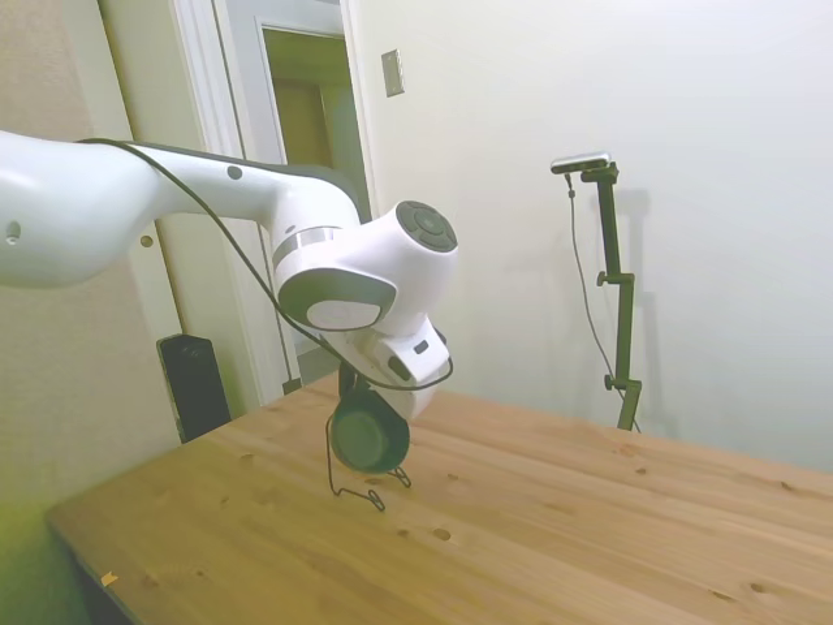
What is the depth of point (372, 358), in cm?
63.1
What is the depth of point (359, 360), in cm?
64.6
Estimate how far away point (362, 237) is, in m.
0.475
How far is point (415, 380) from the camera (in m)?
0.569
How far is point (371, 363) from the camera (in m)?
0.633
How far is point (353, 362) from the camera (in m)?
0.658
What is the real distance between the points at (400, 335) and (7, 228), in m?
0.348
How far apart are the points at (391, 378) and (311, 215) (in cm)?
22.8
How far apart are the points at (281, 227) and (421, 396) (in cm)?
24.5
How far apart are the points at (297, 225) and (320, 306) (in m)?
0.082
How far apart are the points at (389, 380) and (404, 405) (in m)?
0.035
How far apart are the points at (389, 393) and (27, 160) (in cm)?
42.1
